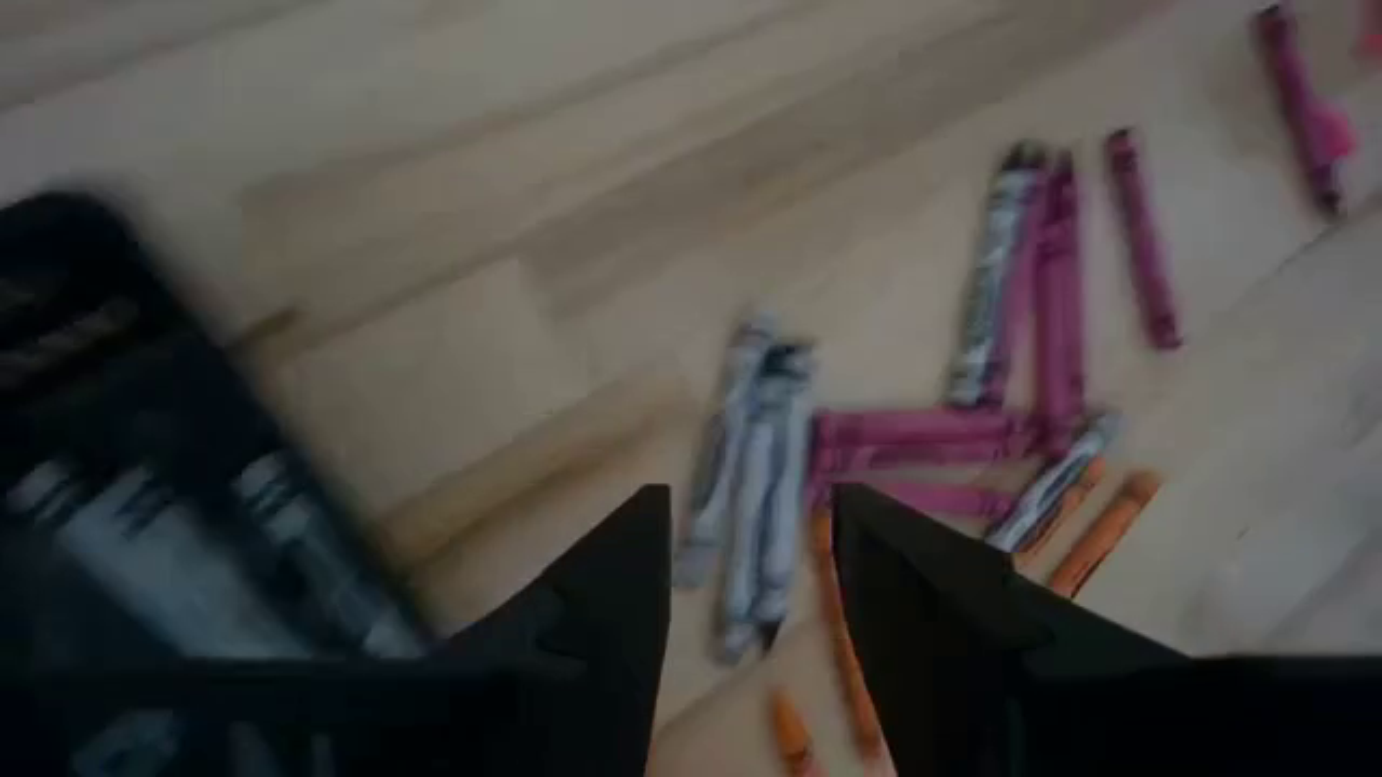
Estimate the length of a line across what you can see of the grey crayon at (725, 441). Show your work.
Real size ≈ 8.0 cm
Edges: (687, 586), (759, 315)
Size in the image = √((759 − 687)² + (586 − 315)²) = 280 px
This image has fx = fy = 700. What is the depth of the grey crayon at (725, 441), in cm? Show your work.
Distance = focal length × real size ÷ size in the image = 700 × 8.0 ÷ 280 = 20.0 cm
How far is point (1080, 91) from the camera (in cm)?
24.5
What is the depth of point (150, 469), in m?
0.148
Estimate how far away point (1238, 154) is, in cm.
27.5
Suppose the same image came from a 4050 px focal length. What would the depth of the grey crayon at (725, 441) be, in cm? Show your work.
Distance = focal length × real size ÷ size in the image = 4050 × 8.0 ÷ 280 = 115.7 cm
